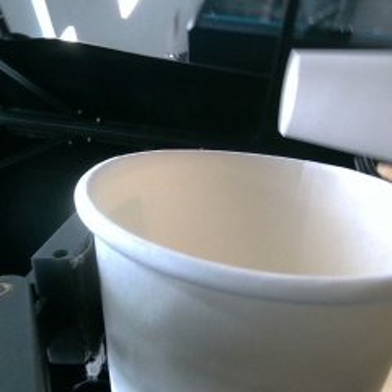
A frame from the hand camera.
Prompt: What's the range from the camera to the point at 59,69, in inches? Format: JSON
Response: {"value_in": 56.9}

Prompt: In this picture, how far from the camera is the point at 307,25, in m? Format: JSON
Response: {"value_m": 1.423}

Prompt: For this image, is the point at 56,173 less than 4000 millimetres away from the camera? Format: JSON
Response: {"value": true}

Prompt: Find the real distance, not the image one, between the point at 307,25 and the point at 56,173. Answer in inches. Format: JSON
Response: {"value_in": 51.3}

